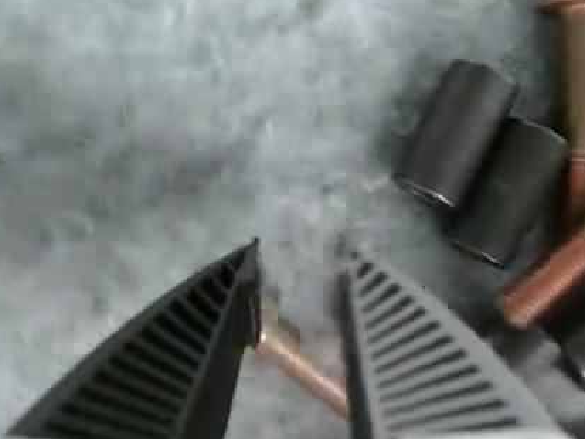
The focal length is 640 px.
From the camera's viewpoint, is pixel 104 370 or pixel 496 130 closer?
pixel 104 370

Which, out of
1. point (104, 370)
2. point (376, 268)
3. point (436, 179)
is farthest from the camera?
point (436, 179)

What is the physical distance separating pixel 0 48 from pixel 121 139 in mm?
40

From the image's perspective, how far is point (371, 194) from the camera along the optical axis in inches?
6.67

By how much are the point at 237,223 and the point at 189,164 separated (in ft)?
0.065

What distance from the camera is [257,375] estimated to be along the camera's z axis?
0.551ft

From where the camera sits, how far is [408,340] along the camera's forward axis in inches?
3.98

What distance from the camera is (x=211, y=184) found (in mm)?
167

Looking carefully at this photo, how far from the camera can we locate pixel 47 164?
0.165m

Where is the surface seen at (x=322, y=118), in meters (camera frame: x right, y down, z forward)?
(0.008, -0.027, 0.169)

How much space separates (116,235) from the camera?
16.6 centimetres

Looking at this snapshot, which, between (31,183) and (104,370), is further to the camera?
(31,183)

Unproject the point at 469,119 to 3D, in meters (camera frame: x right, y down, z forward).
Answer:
(0.043, -0.024, 0.156)

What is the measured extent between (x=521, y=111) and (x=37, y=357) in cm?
14.2

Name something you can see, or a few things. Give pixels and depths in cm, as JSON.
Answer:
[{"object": "copper bolt", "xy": [298, 360], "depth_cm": 16.7}]

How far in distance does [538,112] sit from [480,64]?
0.082 ft

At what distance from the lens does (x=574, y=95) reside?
0.165 metres

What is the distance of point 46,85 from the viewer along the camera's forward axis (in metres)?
0.165
